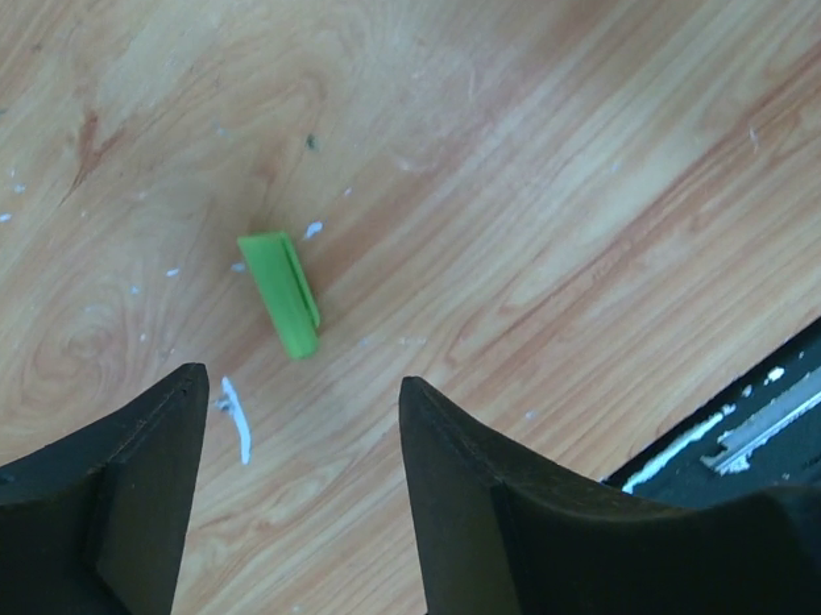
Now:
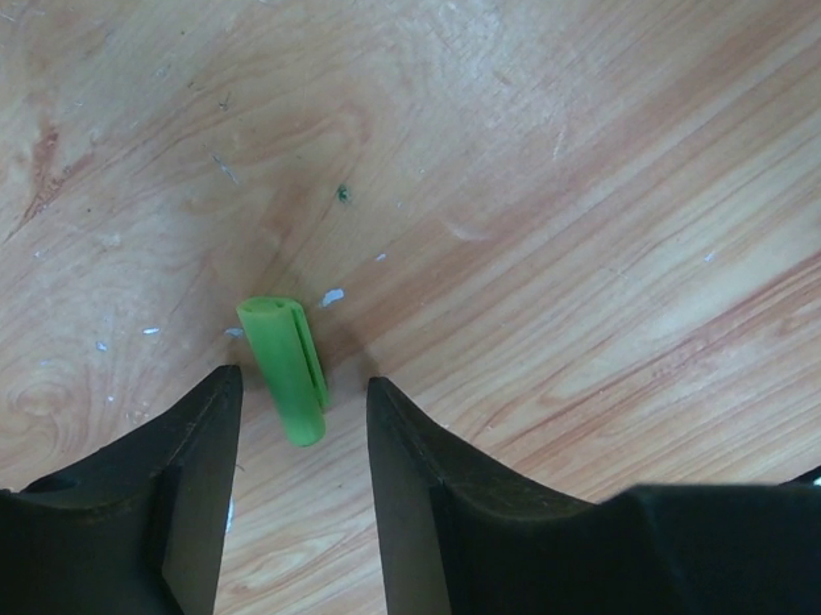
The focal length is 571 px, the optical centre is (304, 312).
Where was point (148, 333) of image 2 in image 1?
[170, 275]
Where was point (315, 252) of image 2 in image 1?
[295, 192]
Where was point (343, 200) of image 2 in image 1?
[311, 148]
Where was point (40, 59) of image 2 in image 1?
[83, 63]
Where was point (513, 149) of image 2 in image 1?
[437, 93]
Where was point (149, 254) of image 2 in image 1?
[168, 206]
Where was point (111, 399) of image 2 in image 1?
[143, 338]
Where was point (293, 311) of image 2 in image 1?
[283, 245]
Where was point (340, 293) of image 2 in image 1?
[319, 225]
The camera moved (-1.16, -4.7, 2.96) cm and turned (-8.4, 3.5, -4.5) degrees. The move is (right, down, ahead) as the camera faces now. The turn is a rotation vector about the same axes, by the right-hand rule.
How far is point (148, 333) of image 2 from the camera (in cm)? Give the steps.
Match in image 1: (170, 275)
Lens distortion: small
Without the rotation = (170, 275) rotated by (8.4, -3.5, 4.5) degrees = (136, 176)
Parallax in y = 176 - 333 = -157 px
Pixels from centre = 176 - 312 = -136 px
Depth = (focal length · move down - pixels from centre · move ahead) / parallax = (571 · (-4.7) - (-136) · 2.96) / (-157) = (-2683.7 - (-402.56)) / (-157) = -2281.14 / (-157) = 14.5 cm
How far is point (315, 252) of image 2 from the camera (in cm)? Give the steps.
Match in image 1: (295, 192)
Lens distortion: small
Without the rotation = (295, 192) rotated by (8.4, -3.5, 4.5) degrees = (272, 99)
Parallax in y = 99 - 252 = -153 px
Pixels from centre = 99 - 312 = -213 px
Depth = (focal length · move down - pixels from centre · move ahead) / parallax = (571 · (-4.7) - (-213) · 2.96) / (-153) = (-2683.7 - (-630.48)) / (-153) = -2053.22 / (-153) = 13.4 cm
